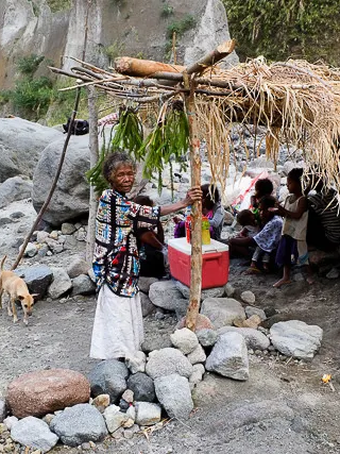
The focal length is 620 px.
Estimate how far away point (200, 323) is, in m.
5.195
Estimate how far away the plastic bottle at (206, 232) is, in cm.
621.5
